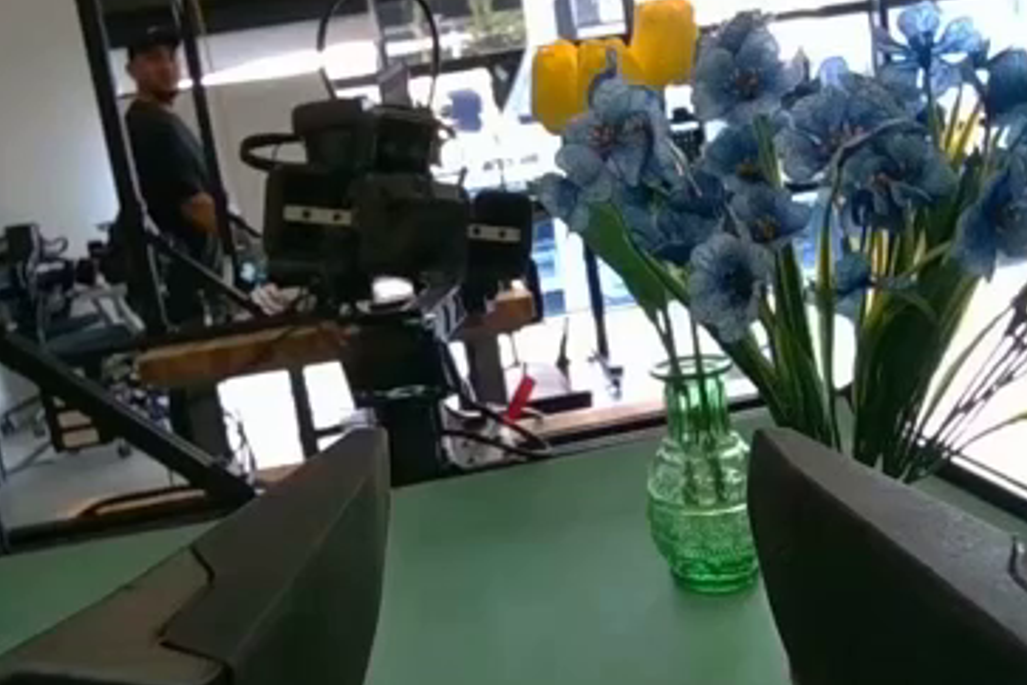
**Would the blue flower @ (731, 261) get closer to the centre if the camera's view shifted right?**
yes

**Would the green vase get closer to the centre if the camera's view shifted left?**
no

